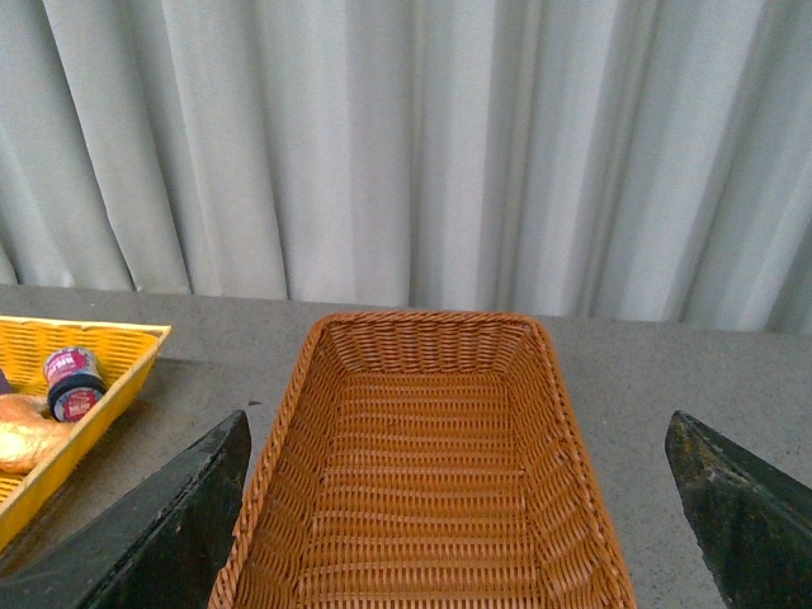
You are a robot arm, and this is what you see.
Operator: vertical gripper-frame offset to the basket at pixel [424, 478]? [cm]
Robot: down: 27.0cm
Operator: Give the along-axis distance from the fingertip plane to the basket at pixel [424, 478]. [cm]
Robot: 22.5cm
